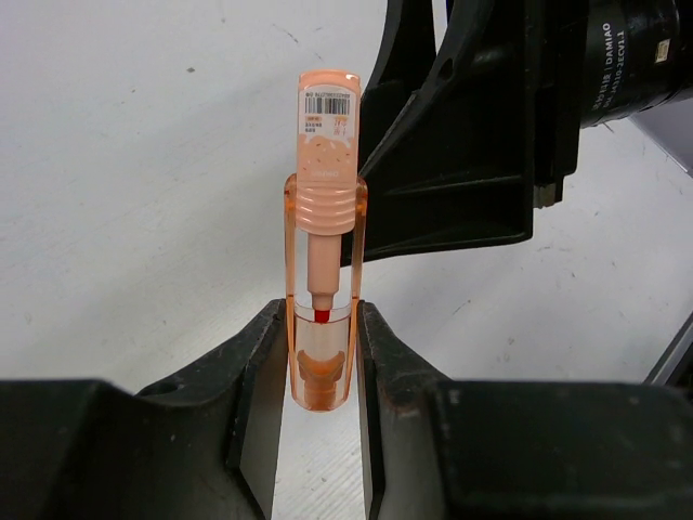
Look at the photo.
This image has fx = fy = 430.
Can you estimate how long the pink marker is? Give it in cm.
11.1 centimetres

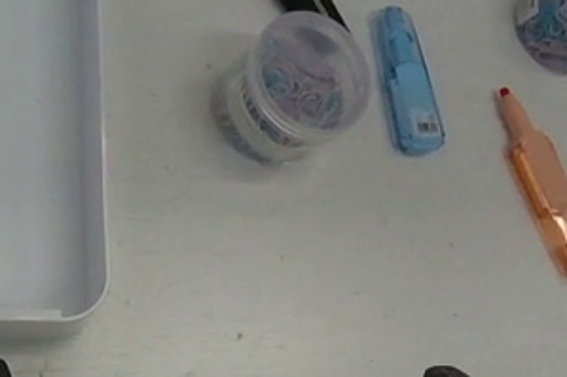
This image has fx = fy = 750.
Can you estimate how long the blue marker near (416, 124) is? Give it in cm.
8.6 centimetres

